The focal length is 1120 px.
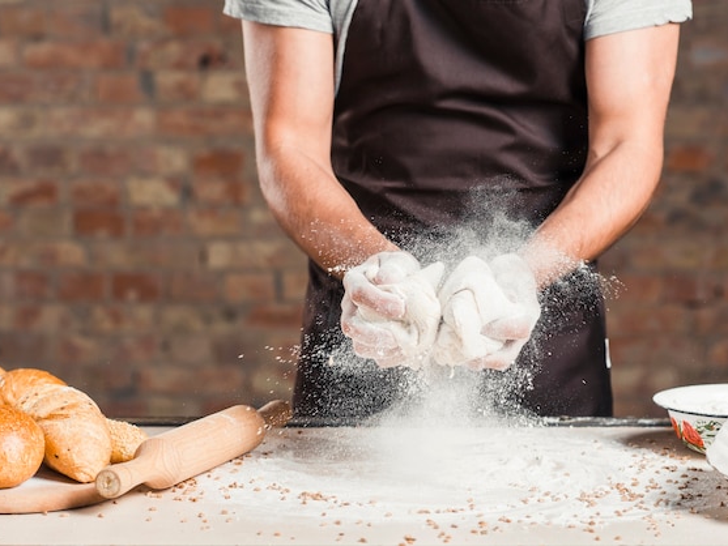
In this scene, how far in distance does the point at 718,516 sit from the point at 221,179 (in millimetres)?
1896

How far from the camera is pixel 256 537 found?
1.02m

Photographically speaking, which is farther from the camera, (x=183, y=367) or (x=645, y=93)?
(x=183, y=367)

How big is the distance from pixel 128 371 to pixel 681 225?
4.68 feet

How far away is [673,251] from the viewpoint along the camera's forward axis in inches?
107

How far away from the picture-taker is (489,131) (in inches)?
69.3

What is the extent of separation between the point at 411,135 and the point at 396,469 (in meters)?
0.67

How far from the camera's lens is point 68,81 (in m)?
2.77

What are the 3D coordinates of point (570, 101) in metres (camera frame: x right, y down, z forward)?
(0.33, -0.27, 1.77)

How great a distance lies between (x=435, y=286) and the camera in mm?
1216

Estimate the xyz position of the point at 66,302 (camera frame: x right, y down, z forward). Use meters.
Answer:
(-0.75, 0.07, 2.84)

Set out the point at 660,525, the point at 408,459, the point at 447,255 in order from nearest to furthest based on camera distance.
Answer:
the point at 660,525
the point at 408,459
the point at 447,255

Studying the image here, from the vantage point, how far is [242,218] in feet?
9.11

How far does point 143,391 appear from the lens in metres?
2.86

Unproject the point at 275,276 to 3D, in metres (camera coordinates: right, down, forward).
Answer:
(-0.22, 0.01, 2.79)

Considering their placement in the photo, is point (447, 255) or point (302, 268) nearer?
point (447, 255)

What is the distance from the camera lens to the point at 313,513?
1.10 metres

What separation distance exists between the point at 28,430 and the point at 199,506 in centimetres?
19

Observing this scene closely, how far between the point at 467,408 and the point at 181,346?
58.9 inches

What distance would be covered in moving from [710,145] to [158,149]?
135cm

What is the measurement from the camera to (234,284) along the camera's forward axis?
280 centimetres

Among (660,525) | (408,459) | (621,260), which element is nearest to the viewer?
(660,525)
